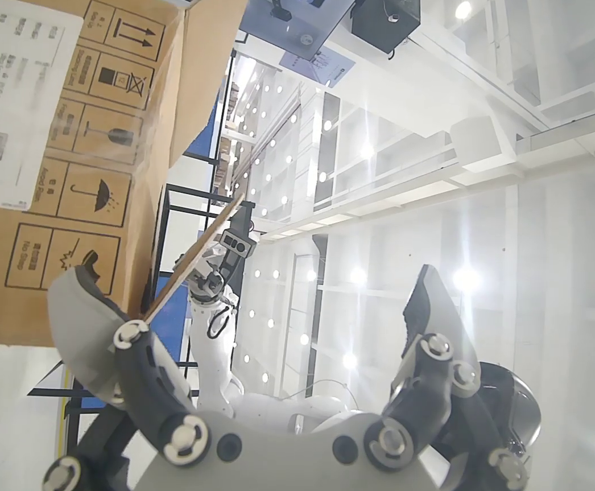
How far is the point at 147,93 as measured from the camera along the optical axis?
170 mm

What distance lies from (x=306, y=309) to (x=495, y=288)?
3702 mm

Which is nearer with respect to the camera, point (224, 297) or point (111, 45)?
point (111, 45)

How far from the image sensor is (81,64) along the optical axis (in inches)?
6.12

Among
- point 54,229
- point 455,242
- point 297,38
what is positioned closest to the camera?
point 54,229

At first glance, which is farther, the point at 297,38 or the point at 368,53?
the point at 368,53

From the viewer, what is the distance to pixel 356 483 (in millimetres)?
49

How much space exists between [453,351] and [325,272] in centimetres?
639.8

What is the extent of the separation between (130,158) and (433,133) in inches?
202.15

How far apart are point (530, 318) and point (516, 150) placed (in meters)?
2.524

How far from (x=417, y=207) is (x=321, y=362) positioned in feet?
12.116

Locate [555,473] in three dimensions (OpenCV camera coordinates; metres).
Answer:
(3.034, 2.647, 2.814)

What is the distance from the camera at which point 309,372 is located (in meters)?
5.771

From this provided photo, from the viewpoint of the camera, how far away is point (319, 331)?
601.1cm

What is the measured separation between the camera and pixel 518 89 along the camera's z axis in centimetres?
402.9

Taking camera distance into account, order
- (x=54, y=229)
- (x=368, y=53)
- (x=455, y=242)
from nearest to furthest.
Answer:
(x=54, y=229) → (x=368, y=53) → (x=455, y=242)

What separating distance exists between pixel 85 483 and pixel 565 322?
4900 millimetres

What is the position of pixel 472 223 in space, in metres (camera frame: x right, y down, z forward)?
(2.983, -0.379, 4.656)

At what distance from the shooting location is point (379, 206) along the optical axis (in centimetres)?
561.1

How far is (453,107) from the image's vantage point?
3928 millimetres

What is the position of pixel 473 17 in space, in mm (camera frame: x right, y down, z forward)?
(2722, -3525, 4108)

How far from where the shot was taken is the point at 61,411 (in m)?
2.277

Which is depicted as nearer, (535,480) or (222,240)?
(222,240)
